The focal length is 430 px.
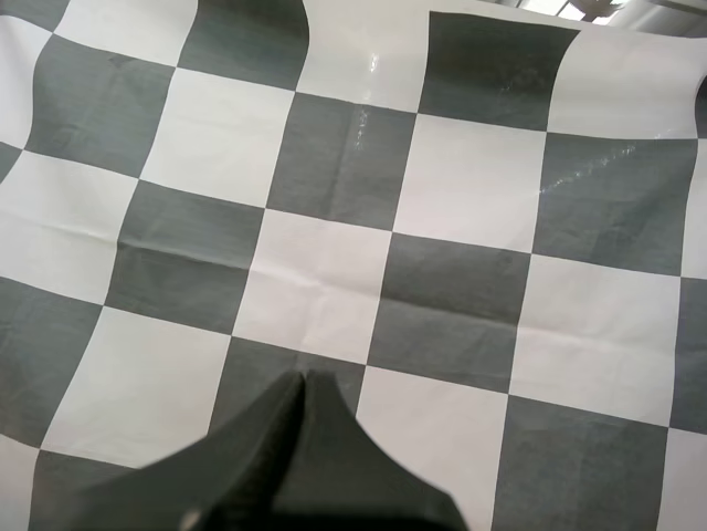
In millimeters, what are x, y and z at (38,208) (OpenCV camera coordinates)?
(-369, -71, 492)

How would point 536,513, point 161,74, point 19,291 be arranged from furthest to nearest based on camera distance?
point 161,74, point 19,291, point 536,513

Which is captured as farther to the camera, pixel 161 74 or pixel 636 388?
pixel 161 74

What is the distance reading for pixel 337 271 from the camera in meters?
0.49

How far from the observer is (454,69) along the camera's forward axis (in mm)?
509

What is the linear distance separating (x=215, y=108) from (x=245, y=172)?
0.297ft

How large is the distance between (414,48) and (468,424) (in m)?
0.44

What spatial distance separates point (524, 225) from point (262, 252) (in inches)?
11.72

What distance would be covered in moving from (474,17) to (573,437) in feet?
1.53

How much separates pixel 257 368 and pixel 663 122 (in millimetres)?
541

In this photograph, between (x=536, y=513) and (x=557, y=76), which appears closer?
(x=536, y=513)

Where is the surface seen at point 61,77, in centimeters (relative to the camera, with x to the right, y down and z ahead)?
(-36.1, -23.5, 51.9)

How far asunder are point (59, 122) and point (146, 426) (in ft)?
1.23

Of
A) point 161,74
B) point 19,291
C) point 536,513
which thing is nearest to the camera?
point 536,513

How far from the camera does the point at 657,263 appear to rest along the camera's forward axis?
0.46 metres

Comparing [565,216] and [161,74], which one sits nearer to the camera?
[565,216]

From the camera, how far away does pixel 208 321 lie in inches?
18.83

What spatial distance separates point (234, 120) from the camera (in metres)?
0.52

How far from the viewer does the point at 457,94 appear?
50.6 cm

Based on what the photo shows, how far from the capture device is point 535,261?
0.47m

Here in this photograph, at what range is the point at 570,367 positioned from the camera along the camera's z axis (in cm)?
45.2

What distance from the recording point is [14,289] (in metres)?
0.47

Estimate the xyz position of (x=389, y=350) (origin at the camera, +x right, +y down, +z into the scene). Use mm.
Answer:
(36, 88, 469)
